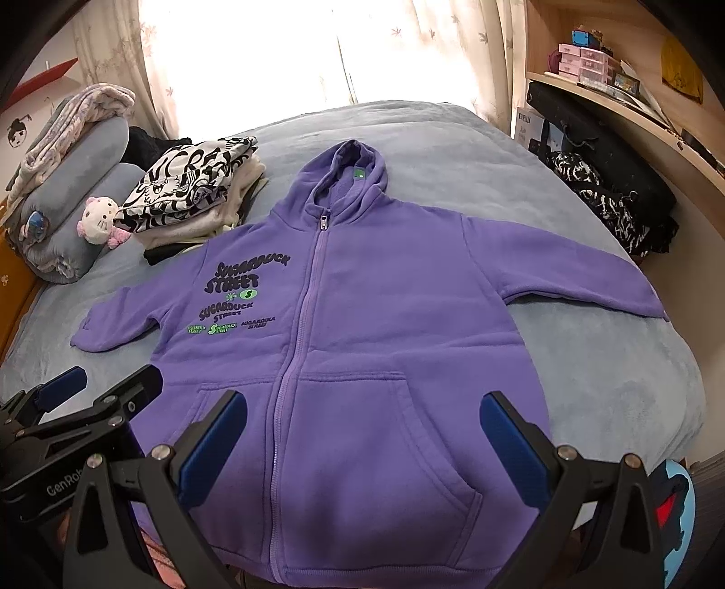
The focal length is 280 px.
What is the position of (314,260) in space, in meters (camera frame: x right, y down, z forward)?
(-0.074, -0.077, 0.411)

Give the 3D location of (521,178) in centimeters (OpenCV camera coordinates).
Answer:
(38.1, -32.3, 53.8)

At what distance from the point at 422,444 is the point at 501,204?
0.475 m

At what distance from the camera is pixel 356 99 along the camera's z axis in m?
1.083

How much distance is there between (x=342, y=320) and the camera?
33.4 cm

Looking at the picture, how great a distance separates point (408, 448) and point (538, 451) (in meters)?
0.163

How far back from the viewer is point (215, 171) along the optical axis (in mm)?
445

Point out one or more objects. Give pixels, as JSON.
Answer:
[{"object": "wooden shelves", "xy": [639, 53]}, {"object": "curtained window", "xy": [254, 55]}]

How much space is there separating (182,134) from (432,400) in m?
1.771

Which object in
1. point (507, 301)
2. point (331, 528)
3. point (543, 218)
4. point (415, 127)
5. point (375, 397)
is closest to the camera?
point (331, 528)

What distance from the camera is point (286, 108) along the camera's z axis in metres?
1.108

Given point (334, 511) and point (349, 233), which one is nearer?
point (334, 511)

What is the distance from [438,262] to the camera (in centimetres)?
37.9

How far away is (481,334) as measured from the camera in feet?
0.969

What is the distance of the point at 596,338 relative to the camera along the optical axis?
272 millimetres

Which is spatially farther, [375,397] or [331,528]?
[375,397]

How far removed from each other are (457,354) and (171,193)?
61.2 centimetres

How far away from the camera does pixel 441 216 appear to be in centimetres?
45.2
